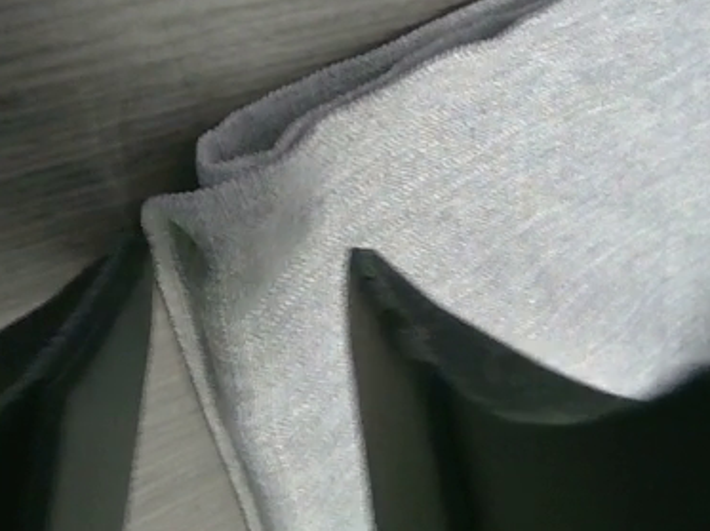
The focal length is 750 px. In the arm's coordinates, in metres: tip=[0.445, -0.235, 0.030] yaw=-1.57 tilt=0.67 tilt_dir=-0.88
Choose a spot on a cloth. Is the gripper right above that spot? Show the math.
Cloth: pixel (568, 153)
Where the gripper would land: (237, 245)
Gap right in the image ≈ 0.118 m
Gap up in the image ≈ -0.014 m (measured parallel to the ground, though from here the point appears above the landing spot)
Image right, in the arm's axes = (cos(yaw), sin(yaw)) = (cos(-1.57), sin(-1.57)) = (0.001, -1.000)
Image up, in the arm's axes = (-sin(yaw), cos(yaw)) = (1.000, 0.001)
Move = gap right × image right + gap up × image up = 0.118 × (0.001, -1.000) + (-0.014) × (1.000, 0.001) = (-0.014, -0.118) m
Goal = tip + move = (0.445, -0.235) + (-0.014, -0.118) = (0.431, -0.353) m
Length of the move = √((-0.014)² + (-0.118)²) = 0.119 m
Lined up (within 0.02 m)? 0.119 ≥ 0.02, so no
